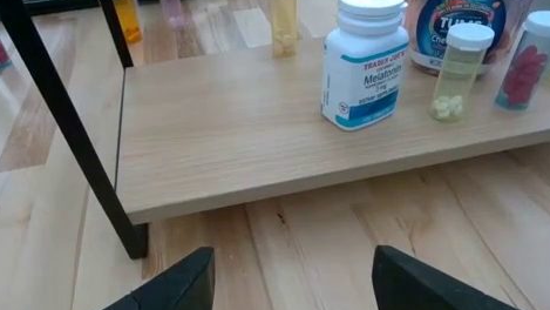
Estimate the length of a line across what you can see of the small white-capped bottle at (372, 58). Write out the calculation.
Real span: about 5.2 cm
Opposite edges: (325, 55), (403, 61)
Apparent span = sqrt((403 - 325)^2 + (61 - 55)^2) = 78 px
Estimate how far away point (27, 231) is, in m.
0.287
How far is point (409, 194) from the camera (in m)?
0.293
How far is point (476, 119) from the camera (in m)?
0.279
